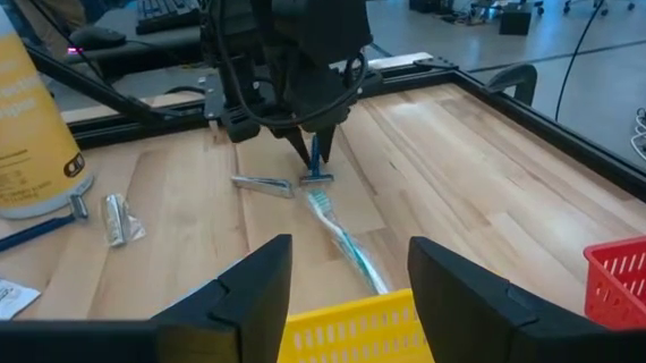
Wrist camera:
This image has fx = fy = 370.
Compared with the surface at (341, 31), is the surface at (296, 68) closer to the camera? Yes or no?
no
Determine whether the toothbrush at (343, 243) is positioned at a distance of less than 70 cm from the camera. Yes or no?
yes
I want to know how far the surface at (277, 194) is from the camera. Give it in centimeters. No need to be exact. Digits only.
42
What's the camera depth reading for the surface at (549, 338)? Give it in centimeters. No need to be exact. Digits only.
5
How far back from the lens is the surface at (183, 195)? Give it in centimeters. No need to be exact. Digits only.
43
